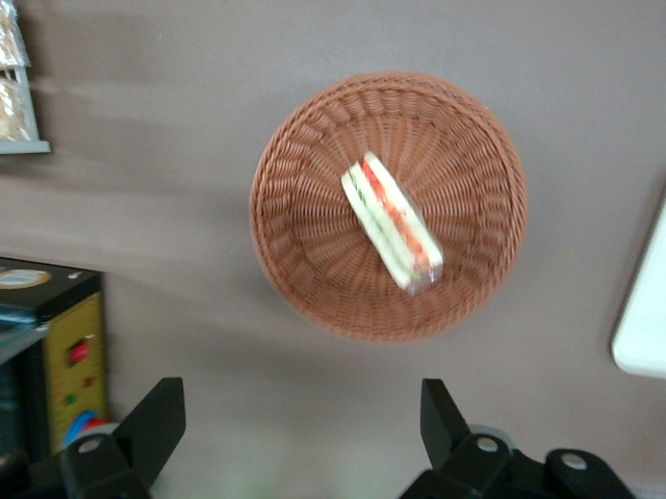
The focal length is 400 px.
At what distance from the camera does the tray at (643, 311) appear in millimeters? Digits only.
501
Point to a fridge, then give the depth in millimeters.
not in this picture
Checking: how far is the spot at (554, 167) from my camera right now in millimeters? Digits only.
460
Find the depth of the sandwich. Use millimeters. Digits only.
392
